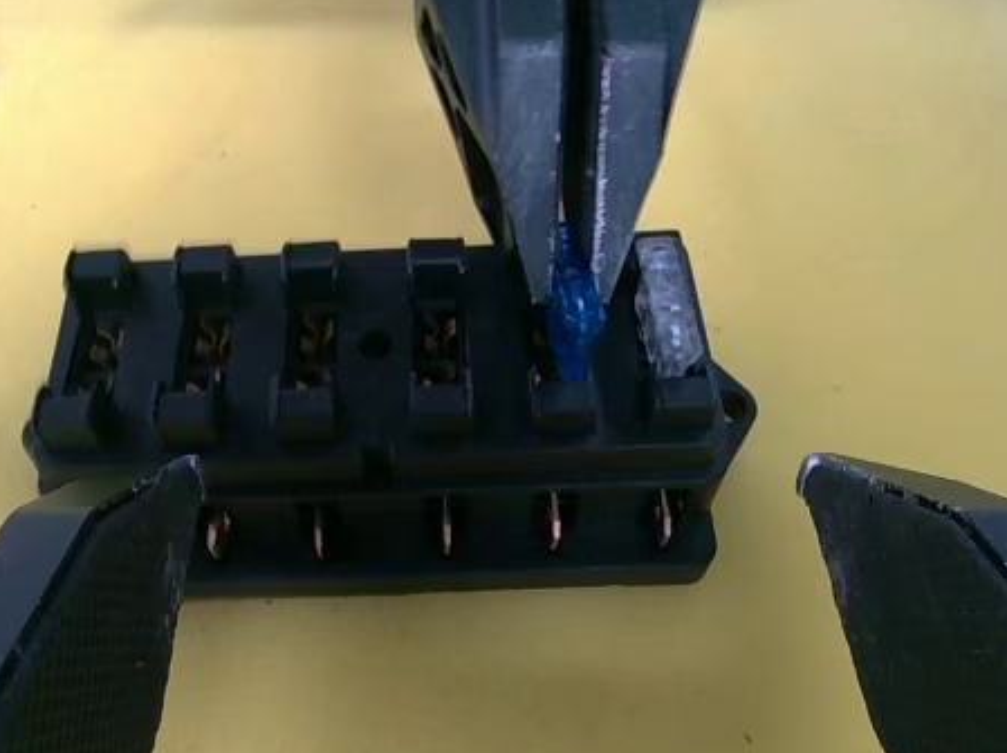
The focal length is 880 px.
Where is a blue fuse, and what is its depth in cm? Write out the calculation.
Pixel: (577, 305)
Edge pixels: (576, 249), (576, 379)
Apparent span = 379 - 249 = 130 px
Real span ≈ 1.6 cm
Distance = focal length × real span / apparent span = 880 × 1.6 / 130 = 10.8 cm
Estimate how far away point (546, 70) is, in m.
0.10
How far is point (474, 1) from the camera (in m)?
0.10
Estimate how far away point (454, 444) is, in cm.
11.0
